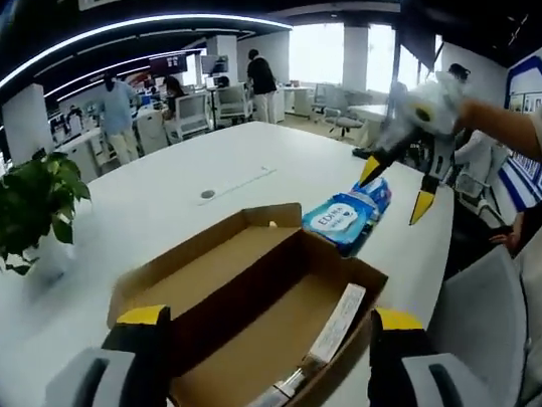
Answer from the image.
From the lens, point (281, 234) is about 0.325 metres away.
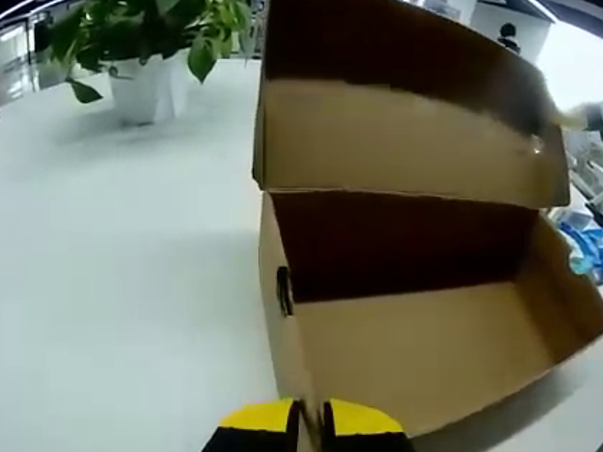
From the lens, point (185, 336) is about 0.203 metres away.
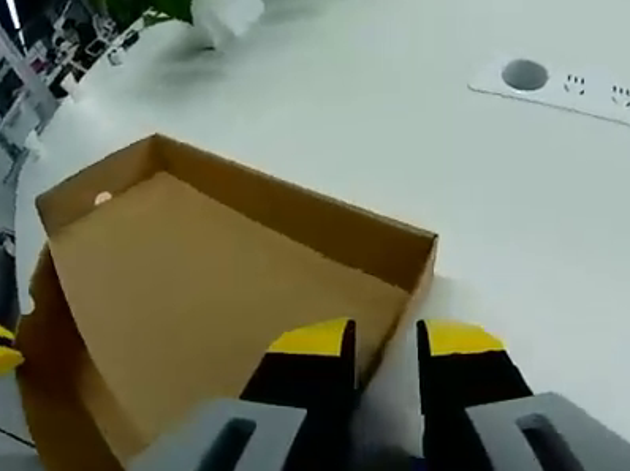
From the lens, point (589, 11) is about 0.200 metres away.
